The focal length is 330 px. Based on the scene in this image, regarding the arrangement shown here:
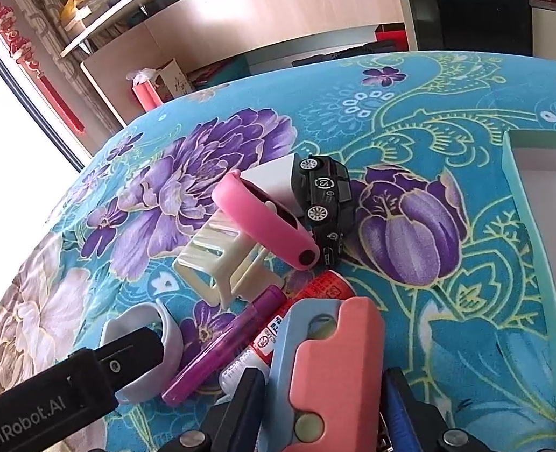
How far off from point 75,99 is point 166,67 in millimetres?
441

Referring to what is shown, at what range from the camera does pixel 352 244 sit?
0.182 m

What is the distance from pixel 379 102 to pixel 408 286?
0.179 m

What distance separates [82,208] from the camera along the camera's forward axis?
37.0 cm

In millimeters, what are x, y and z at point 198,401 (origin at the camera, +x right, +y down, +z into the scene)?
(-43, 86, 146)

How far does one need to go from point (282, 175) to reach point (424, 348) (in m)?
0.126

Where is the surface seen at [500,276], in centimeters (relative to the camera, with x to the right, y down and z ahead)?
(10.7, 2.0, 13.2)

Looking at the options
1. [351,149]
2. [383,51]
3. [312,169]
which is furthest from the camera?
[383,51]

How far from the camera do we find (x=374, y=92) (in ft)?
0.901

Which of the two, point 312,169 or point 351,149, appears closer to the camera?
point 312,169

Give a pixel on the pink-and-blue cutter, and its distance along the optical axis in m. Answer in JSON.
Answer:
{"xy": [326, 390], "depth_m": 0.096}

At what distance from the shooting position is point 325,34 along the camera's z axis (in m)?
1.397

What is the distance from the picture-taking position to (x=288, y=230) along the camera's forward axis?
0.485ft

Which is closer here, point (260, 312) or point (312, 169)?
point (260, 312)

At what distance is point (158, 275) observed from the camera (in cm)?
22.4

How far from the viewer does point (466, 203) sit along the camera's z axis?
6.69 inches

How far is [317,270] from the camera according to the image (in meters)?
0.172

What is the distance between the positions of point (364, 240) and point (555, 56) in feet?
4.211
